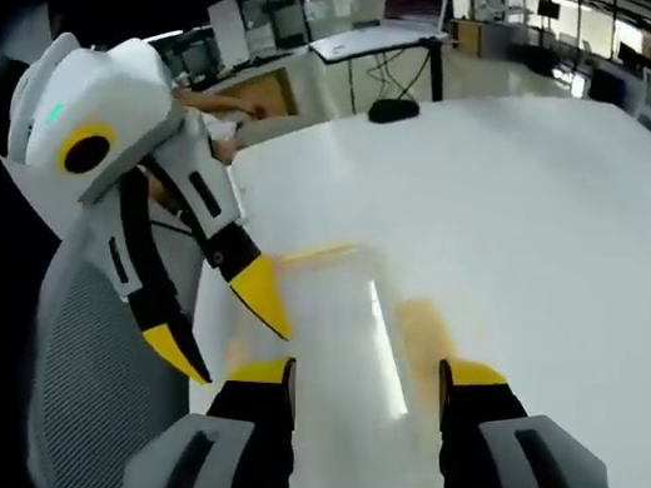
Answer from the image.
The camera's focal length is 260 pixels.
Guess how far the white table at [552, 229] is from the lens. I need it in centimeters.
about 21.2 cm
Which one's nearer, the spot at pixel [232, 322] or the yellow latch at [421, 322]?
the yellow latch at [421, 322]
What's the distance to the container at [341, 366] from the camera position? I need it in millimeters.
about 198 mm
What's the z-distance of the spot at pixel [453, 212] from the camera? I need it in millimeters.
about 266 mm
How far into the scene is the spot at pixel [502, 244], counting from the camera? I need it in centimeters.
about 22.3 cm
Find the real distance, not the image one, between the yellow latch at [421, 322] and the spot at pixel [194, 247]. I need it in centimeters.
about 29.4 cm
